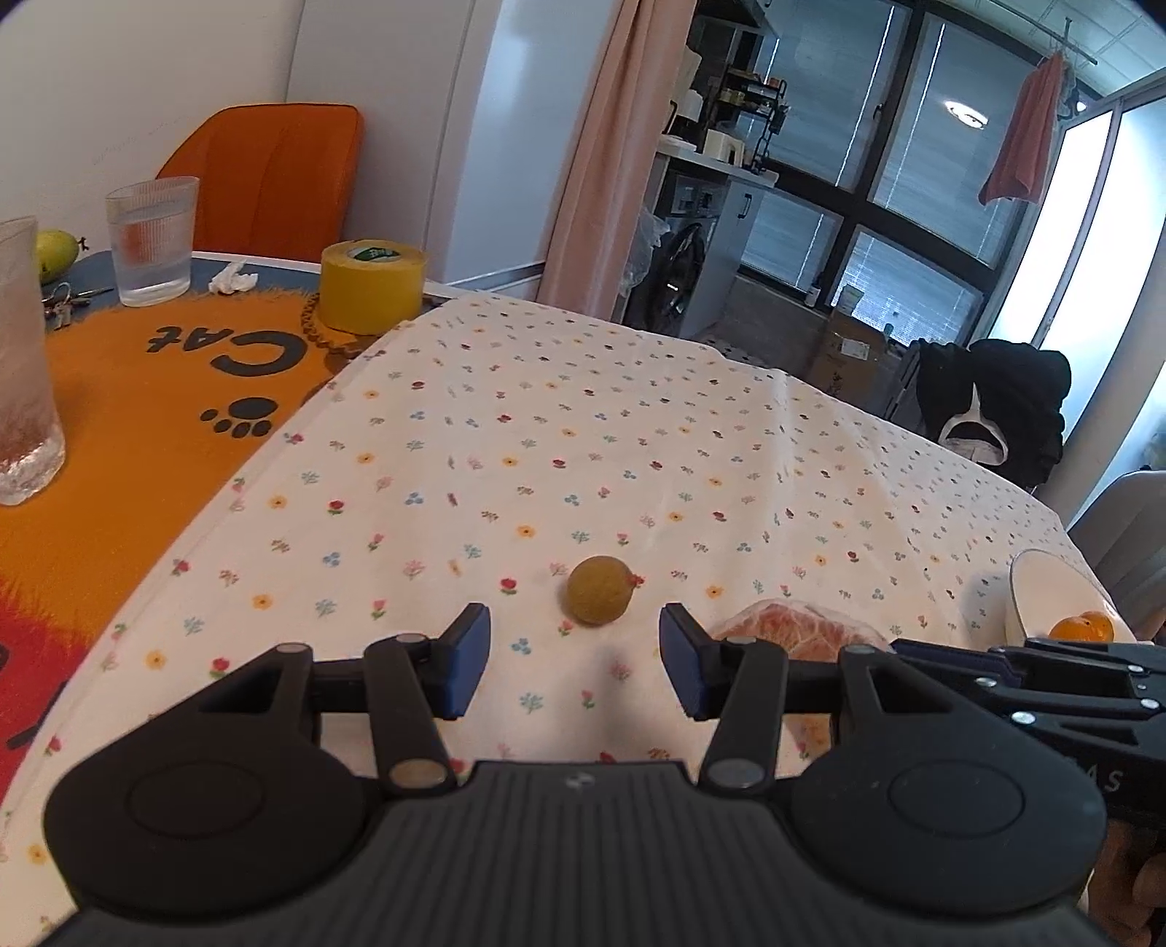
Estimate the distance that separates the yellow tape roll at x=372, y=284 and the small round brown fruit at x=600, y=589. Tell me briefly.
About 0.263 meters apart.

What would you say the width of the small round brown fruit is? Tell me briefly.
Close to 0.025 meters.

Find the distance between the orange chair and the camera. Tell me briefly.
0.730 meters, roughly.

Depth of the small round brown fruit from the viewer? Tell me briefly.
About 0.196 meters from the camera.

